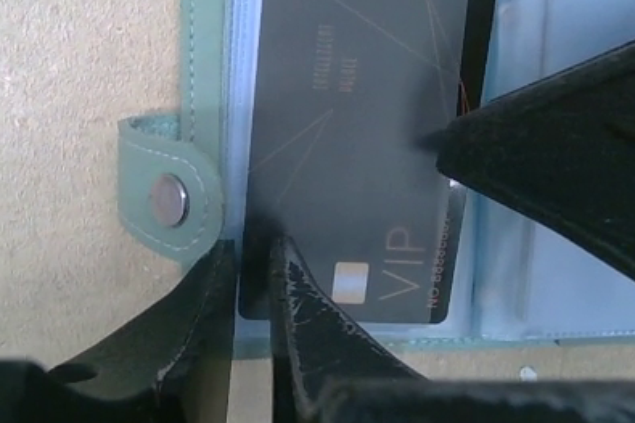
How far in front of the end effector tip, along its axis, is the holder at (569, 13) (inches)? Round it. 2 in
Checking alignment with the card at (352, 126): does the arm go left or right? right
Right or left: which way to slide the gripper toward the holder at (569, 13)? right
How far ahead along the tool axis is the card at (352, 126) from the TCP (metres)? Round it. 0.02 m
